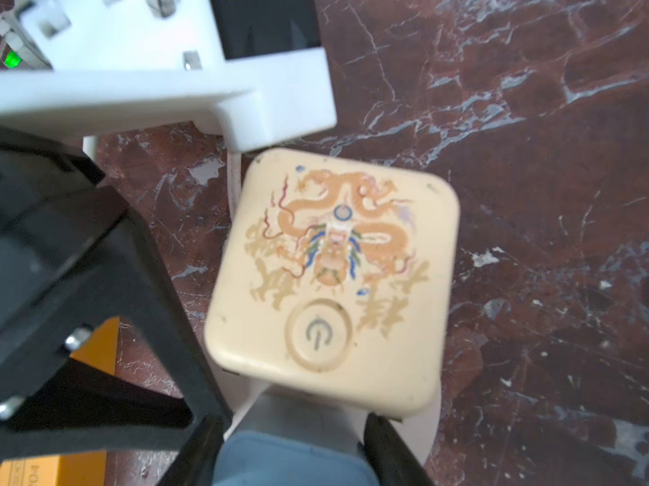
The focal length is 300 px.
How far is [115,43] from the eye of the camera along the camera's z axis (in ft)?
0.239

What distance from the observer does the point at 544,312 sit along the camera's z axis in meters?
0.154

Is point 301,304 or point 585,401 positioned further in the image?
point 585,401

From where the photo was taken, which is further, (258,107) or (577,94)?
(577,94)

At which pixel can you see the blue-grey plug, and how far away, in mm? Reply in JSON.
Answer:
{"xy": [293, 482], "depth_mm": 71}

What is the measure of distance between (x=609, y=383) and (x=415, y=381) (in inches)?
5.17

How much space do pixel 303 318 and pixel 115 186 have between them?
0.171m

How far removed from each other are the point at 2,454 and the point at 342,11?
0.238m

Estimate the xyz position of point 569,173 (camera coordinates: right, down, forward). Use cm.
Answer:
(12.0, -3.1, 16.6)

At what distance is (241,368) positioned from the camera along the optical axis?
72mm

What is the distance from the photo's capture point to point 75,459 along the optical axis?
131mm

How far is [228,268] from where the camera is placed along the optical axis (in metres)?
0.079

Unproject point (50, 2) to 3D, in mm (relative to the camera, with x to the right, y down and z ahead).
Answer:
(-64, -53, 66)

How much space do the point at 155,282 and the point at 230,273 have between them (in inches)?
0.83

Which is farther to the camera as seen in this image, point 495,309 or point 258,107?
point 495,309

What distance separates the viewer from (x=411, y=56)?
0.183 m

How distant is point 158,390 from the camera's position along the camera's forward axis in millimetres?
155

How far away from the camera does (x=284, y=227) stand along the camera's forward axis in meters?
0.081
